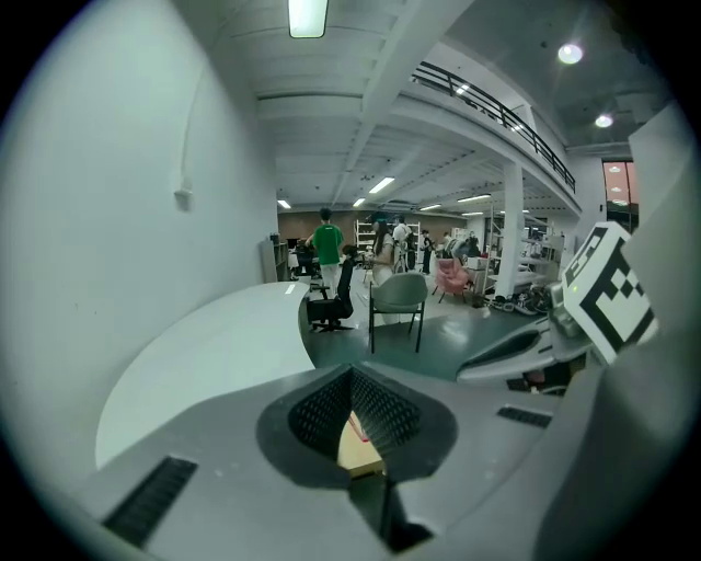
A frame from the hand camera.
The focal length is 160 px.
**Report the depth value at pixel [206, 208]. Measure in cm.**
Around 70.9 centimetres

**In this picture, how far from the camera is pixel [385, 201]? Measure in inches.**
Around 176.4 inches

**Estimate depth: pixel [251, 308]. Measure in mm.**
Around 675 millimetres

